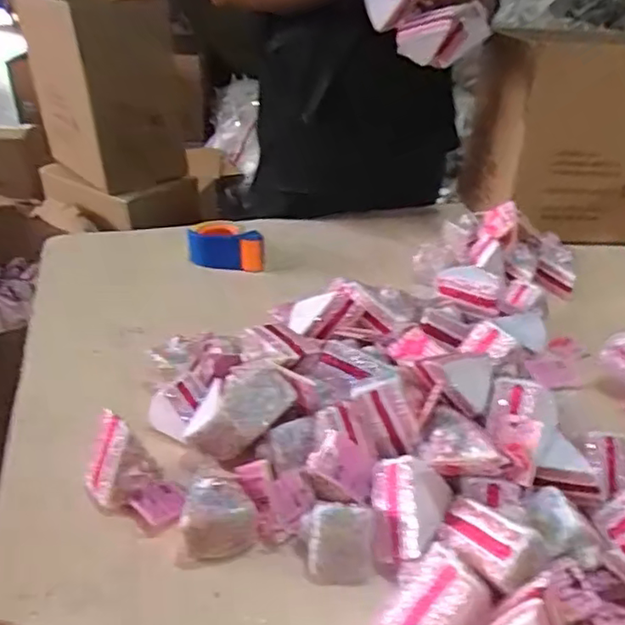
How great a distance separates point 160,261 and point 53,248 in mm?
256

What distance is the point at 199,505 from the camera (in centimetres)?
57.8

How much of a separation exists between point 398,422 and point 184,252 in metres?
0.669

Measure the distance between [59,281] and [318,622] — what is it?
95.2cm

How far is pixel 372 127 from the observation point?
4.411 feet

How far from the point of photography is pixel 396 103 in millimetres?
1249

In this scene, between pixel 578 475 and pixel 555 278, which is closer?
pixel 578 475

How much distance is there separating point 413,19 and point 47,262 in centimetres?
84.7

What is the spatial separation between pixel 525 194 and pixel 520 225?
20.4 cm

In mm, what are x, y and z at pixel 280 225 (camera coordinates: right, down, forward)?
(-69, -189, 1336)

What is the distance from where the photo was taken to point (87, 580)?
59.0cm

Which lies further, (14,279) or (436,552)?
(14,279)

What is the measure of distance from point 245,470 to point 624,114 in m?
0.950

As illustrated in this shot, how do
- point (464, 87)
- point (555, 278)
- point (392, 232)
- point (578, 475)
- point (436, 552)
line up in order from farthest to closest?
1. point (464, 87)
2. point (392, 232)
3. point (555, 278)
4. point (578, 475)
5. point (436, 552)

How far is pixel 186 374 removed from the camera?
760 mm

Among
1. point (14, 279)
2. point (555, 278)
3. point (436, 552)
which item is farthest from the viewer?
point (14, 279)

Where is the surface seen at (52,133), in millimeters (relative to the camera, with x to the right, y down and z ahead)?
(-798, -548, 1890)

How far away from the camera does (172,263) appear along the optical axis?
46.94 inches

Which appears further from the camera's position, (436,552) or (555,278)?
(555,278)

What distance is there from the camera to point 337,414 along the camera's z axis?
2.118ft

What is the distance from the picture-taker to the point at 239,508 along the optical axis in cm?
57.8

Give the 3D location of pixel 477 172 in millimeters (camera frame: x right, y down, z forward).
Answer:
(350, -296, 1308)

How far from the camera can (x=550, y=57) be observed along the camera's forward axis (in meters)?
1.071
